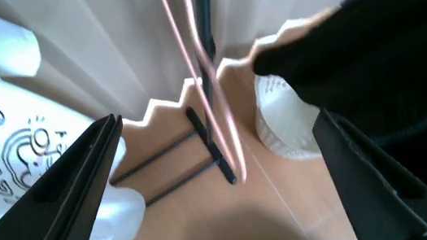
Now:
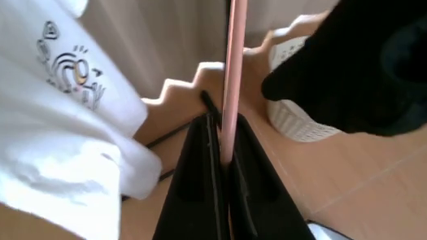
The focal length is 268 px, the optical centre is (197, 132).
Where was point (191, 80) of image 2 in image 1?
[177, 100]
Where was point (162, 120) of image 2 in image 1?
[147, 142]
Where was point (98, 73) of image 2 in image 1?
[61, 134]
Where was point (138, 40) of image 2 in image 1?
[111, 73]
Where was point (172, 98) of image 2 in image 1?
[158, 119]
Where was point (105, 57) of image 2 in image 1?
[69, 111]
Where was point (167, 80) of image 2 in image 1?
[151, 101]
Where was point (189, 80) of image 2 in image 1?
[175, 99]
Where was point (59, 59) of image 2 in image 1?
[10, 142]
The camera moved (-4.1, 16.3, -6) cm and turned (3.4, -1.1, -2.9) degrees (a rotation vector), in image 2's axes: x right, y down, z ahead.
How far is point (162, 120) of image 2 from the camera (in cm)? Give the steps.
In image 1: (147, 142)
Lens distortion: small
With the camera's turn undone = (147, 142) rotated by (-3.4, 1.1, 2.9) degrees = (151, 155)
Shift in y = 155 − 120 = 35 px
Pixels from centre = 155 − 132 = 23 px
Depth = (focal length × move down − pixels from centre × move ahead) ÷ shift = (268 × 16.3 − 23 × (-6)) ÷ 35 = (4368.4 − (-138)) ÷ 35 = 4506.4 ÷ 35 = 128.8 cm
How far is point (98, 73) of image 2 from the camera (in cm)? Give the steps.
In image 1: (61, 134)
Lens distortion: small
With the camera's turn undone = (61, 134) rotated by (-3.4, 1.1, 2.9) degrees = (67, 143)
Shift in y = 143 − 73 = 70 px
Pixels from centre = 143 − 132 = 11 px
Depth = (focal length × move down − pixels from centre × move ahead) ÷ shift = (268 × 16.3 − 11 × (-6)) ÷ 70 = (4368.4 − (-66)) ÷ 70 = 4434.4 ÷ 70 = 63.3 cm
